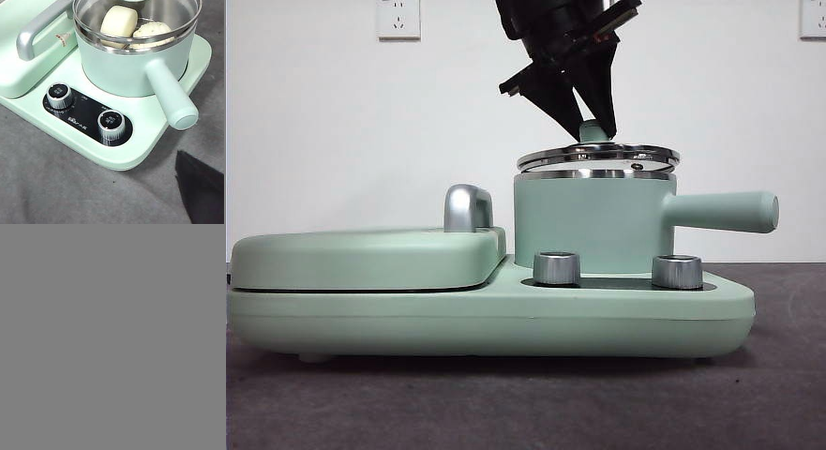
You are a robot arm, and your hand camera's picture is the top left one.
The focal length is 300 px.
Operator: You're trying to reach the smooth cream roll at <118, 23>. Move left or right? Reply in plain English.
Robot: Measured against the claw, the smooth cream roll at <118, 23> lies right.
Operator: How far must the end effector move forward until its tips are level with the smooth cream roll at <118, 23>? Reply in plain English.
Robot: The gripper's remaining advance to be level with the smooth cream roll at <118, 23> is 30.4 cm.
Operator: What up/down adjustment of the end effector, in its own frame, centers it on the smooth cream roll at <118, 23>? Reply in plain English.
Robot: The vertical component of the smooth cream roll at <118, 23>'s offset from the gripper axis, in the wrist image, is 0.8 cm up.
